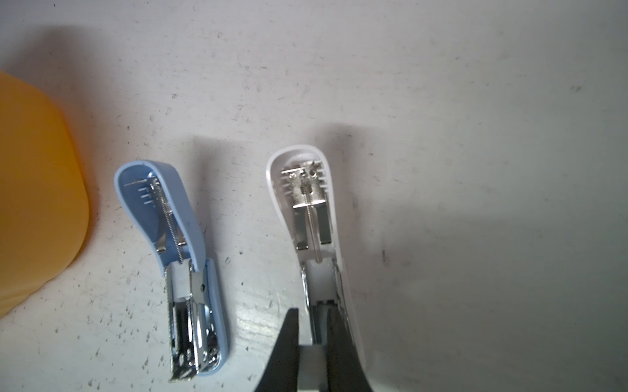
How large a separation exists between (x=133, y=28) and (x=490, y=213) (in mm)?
262

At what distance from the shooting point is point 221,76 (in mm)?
147

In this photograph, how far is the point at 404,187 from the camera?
0.387ft

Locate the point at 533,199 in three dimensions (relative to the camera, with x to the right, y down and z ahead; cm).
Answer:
(10.7, 0.3, 10.7)

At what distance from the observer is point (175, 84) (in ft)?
0.502

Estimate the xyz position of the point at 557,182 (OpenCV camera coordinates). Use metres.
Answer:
(0.117, -0.005, 0.106)

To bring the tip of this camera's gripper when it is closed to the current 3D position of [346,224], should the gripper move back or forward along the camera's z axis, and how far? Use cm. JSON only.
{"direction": "forward", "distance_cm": 2.7}

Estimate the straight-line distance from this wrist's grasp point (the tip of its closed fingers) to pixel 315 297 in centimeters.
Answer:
1.4

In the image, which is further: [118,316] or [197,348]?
[118,316]

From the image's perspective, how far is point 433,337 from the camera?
0.108m

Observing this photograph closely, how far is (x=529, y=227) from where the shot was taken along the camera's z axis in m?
0.106

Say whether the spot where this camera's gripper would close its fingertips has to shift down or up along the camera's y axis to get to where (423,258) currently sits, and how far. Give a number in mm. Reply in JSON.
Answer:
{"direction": "up", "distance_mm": 19}

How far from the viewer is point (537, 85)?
0.112 metres

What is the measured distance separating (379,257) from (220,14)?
7.16 inches

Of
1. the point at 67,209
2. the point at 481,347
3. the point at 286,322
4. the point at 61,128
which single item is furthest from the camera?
the point at 61,128

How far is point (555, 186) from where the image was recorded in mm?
106

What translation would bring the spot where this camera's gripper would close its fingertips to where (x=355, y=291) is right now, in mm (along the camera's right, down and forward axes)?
(24, -1, 22)

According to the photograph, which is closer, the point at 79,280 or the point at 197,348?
the point at 197,348

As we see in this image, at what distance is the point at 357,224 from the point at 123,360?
16.5 cm

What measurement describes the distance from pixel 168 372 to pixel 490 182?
20.6cm

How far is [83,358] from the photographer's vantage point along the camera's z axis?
5.61 inches

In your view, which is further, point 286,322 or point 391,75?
point 391,75

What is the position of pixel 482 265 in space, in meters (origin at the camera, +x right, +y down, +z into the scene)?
(0.083, 0.033, 0.108)

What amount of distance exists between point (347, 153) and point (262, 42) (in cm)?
9.1

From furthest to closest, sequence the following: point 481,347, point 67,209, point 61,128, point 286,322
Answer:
1. point 61,128
2. point 67,209
3. point 481,347
4. point 286,322

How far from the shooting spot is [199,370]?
0.360 ft
